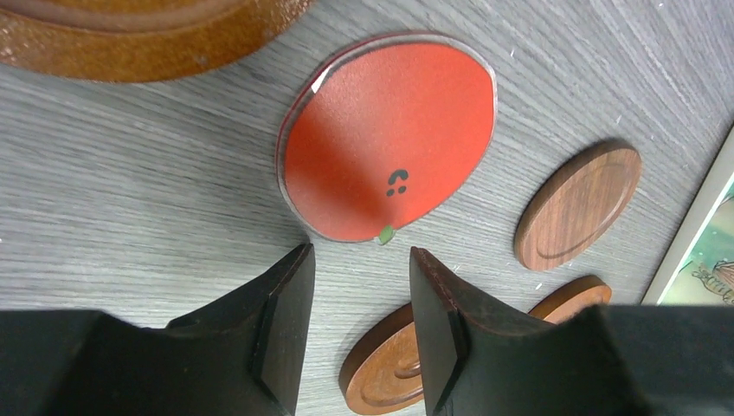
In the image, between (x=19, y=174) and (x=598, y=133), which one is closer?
(x=19, y=174)

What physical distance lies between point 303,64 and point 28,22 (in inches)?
2.31

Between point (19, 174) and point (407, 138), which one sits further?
point (407, 138)

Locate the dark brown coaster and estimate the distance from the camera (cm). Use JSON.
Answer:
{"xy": [578, 206], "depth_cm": 21.5}

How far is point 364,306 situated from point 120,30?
151 millimetres

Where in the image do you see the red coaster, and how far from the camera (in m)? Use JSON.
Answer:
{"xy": [389, 139], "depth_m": 0.131}

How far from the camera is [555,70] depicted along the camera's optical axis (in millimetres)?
151

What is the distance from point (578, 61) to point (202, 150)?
15.0 centimetres

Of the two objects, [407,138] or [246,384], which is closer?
[246,384]

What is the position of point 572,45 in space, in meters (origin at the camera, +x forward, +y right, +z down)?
(0.147, 0.082, -0.065)

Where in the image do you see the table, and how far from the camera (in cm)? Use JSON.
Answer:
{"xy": [130, 199], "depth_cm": 10.8}

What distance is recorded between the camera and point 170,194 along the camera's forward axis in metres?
0.11

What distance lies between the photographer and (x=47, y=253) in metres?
0.11

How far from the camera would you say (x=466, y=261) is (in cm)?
20.7

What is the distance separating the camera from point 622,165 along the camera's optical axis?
206mm

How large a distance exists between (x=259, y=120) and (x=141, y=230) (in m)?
0.05

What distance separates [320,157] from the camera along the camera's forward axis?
0.406ft

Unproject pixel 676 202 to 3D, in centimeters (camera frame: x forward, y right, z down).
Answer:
(29.4, 24.6, -0.5)

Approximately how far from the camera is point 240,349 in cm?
6.4

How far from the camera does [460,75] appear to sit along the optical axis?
0.423ft
